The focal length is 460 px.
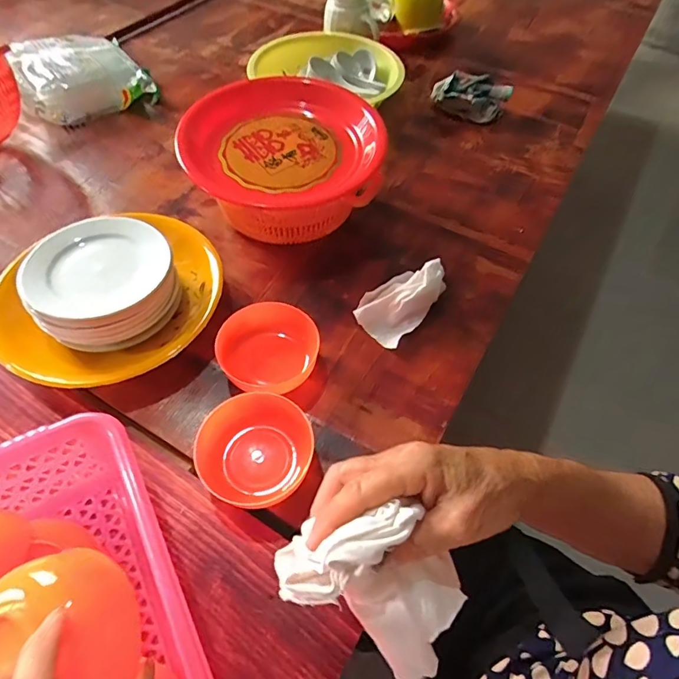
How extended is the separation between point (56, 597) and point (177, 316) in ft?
1.072

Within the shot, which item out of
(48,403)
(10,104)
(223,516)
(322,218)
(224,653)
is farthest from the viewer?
(10,104)

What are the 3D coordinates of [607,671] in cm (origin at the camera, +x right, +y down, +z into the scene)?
(15.2, 18.8, 26.1)

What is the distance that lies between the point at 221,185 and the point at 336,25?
49.4 cm

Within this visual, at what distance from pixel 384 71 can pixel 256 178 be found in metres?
0.397

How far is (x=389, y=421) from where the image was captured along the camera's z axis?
0.468 meters

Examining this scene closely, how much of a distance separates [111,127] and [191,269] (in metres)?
0.400

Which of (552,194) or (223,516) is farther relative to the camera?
(552,194)

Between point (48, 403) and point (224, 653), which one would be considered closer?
point (224, 653)

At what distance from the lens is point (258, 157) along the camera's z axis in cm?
58.9

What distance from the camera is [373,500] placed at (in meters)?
0.257

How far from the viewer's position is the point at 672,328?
1.643m

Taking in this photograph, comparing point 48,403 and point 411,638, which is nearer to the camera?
point 411,638

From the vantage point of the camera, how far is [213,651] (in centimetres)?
36.3

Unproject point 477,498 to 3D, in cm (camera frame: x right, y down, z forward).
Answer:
(7.7, 8.9, 25.8)

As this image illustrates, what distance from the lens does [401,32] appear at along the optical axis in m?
0.917

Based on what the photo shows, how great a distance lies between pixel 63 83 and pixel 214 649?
81.1 centimetres

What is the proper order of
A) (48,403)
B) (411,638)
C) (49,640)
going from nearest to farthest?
(49,640), (411,638), (48,403)

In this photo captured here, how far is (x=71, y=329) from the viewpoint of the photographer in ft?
1.517

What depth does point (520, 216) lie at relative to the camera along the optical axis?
64.2 centimetres

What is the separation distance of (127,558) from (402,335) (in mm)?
341

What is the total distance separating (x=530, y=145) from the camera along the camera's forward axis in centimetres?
74.6

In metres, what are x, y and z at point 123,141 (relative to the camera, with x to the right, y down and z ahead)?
(-0.350, -0.322, 0.748)
